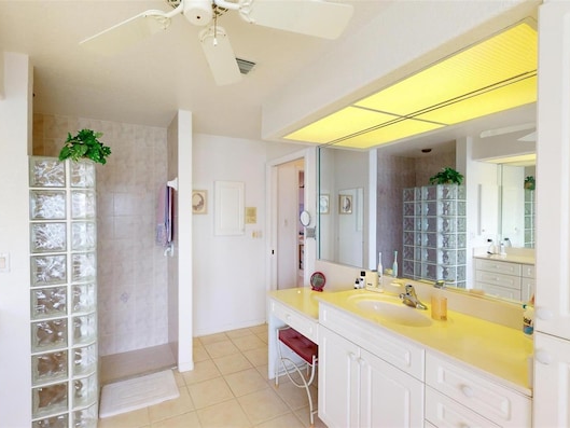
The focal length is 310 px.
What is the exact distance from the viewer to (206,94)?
246cm

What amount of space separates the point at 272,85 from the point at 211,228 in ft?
6.57

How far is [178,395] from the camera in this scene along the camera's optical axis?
250 centimetres

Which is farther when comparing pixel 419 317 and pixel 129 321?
pixel 129 321

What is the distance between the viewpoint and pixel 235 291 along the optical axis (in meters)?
3.88

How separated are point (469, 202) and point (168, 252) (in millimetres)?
2776

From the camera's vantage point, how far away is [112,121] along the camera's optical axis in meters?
3.18

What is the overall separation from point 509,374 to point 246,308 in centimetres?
323

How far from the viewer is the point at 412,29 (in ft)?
4.31

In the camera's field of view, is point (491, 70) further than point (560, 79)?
Yes

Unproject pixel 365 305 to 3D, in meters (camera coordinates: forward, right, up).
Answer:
(2.04, 0.54, -0.61)

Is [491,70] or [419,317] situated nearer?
[491,70]

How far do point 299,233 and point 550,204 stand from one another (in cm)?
388

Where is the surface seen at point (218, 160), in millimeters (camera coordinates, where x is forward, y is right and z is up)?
(3743, -823, 662)

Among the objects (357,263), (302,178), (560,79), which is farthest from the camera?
(302,178)

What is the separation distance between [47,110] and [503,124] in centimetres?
361

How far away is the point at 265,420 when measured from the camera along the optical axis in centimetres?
219

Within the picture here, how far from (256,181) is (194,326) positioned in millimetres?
1941

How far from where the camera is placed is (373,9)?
1430mm

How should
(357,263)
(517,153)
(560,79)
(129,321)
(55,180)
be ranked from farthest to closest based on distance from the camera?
(129,321) → (357,263) → (55,180) → (517,153) → (560,79)

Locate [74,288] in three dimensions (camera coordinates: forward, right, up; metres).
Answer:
(2.01, -1.39, -0.49)

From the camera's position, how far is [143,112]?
2.90 meters

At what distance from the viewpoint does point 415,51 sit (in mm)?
1299
